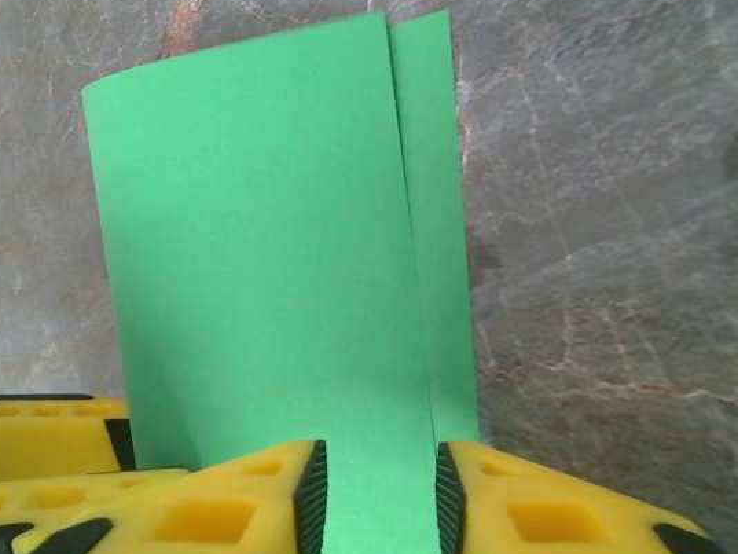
I want to know how far the surface at column 248, row 209 is from the camera. [cm] Reply in plain English.
Answer:
Its depth is about 11.1 centimetres.
Where along the depth axis is the surface at column 641, row 296, counting from the camera? [cm] Reply in plain English.
Answer:
The depth is 7.8 centimetres.
is the surface at column 166, row 197 nearer to camera compared to the surface at column 57, row 61
(Y/N)
Answer:
Y.
the depth at the surface at column 415, row 233? [cm] Reply in plain English.
Answer:
Looks like 10.0 centimetres.
Between the surface at column 487, row 550 and the surface at column 294, row 341, which is further from where the shot was taken? Reply in plain English.
Answer:
The surface at column 294, row 341 is further away.
Between the surface at column 248, row 209 and the surface at column 166, row 197, how far is it? [cm] Reply in plain English.
Answer:
Close to 2.1 centimetres.
